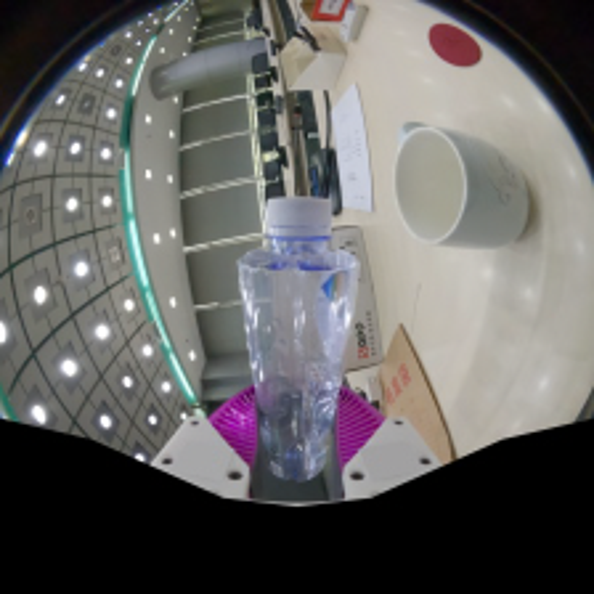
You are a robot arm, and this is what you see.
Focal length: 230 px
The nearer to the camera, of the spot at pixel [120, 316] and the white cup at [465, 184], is the white cup at [465, 184].
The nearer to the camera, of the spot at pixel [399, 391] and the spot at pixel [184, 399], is the spot at pixel [399, 391].
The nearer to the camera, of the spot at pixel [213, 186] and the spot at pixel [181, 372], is the spot at pixel [181, 372].
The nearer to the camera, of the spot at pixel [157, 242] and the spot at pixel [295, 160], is the spot at pixel [295, 160].
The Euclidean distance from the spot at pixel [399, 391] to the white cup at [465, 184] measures 0.41 meters.
